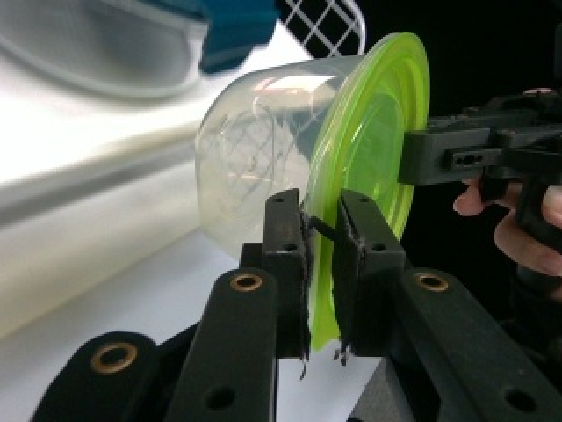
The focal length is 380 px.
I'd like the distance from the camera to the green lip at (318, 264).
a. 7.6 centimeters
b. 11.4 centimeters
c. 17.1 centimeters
b. 11.4 centimeters

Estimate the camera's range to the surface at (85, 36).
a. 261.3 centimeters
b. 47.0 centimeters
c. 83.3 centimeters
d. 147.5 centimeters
b. 47.0 centimeters

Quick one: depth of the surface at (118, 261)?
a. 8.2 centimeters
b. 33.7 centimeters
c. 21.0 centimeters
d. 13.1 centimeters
b. 33.7 centimeters

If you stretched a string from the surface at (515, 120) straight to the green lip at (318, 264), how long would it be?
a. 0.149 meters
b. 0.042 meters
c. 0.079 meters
a. 0.149 meters

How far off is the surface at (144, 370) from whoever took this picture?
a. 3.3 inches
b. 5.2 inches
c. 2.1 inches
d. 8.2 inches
c. 2.1 inches

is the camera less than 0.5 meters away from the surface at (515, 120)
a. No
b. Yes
b. Yes

